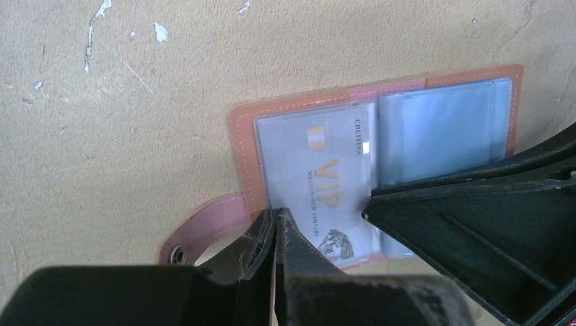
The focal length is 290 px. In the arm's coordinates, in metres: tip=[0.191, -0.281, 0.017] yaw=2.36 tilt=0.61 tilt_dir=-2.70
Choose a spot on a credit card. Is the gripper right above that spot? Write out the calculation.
Credit card: at (316, 176)
Spot straight below the gripper: (274, 209)
Offset right in the picture ~ 0.021 m
Offset up in the picture ~ 0.019 m
Picture right, in the arm's axes = (cos(yaw), sin(yaw)) = (cos(2.36), sin(2.36)) = (-0.710, 0.704)
Picture up, in the arm's axes = (-sin(yaw), cos(yaw)) = (-0.704, -0.710)
Move = offset right * picture right + offset up * picture up = 0.021 * (-0.710, 0.704) + 0.019 * (-0.704, -0.710) = (-0.028, 0.001) m
Goal = tip + move = (0.191, -0.281) + (-0.028, 0.001) = (0.163, -0.280) m
Length of the move = sqrt((-0.028)**2 + 0.001**2) = 0.028 m
Lined up (within 0.02 m)? 0.028 >= 0.02, so no
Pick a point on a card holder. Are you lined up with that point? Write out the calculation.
Card holder: at (239, 136)
Spot straight below the gripper: (274, 209)
Offset right in the picture ~ -0.018 m
Offset up in the picture ~ 0.040 m
Picture right, in the arm's axes = (cos(yaw), sin(yaw)) = (cos(2.36), sin(2.36)) = (-0.710, 0.704)
Picture up, in the arm's axes = (-sin(yaw), cos(yaw)) = (-0.704, -0.710)
Move = offset right * picture right + offset up * picture up = -0.018 * (-0.710, 0.704) + 0.040 * (-0.704, -0.710) = (-0.015, -0.041) m
Goal = tip + move = (0.191, -0.281) + (-0.015, -0.041) = (0.176, -0.322) m
Length of the move = sqrt((-0.015)**2 + (-0.041)**2) = 0.044 m
Lined up (within 0.02 m)? 0.044 >= 0.02, so no
